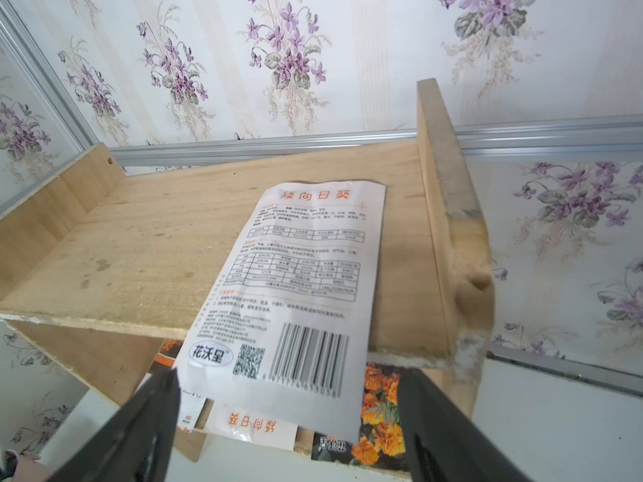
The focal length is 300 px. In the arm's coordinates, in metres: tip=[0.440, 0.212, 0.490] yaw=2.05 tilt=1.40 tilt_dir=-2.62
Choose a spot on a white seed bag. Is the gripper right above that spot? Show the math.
White seed bag: pixel (304, 280)
Going straight down, the gripper lands at: (318, 450)
Error right in the picture ≈ 0.000 m
Error up in the picture ≈ 0.085 m
Picture right, in the arm's axes = (cos(yaw), sin(yaw)) = (cos(2.05), sin(2.05)) = (-0.461, 0.887)
Picture up, in the arm's axes = (-sin(yaw), cos(yaw)) = (-0.887, -0.461)
Move = error right × picture right + error up × picture up = 0.000 × (-0.461, 0.887) + 0.085 × (-0.887, -0.461) = (-0.075, -0.039) m
New position = tip + move = (0.440, 0.212) + (-0.075, -0.039) = (0.365, 0.173) m
Distance to move = √((-0.075)² + (-0.039)²) = 0.085 m
Lined up (within 0.02 m)? 0.085 ≥ 0.02, so no
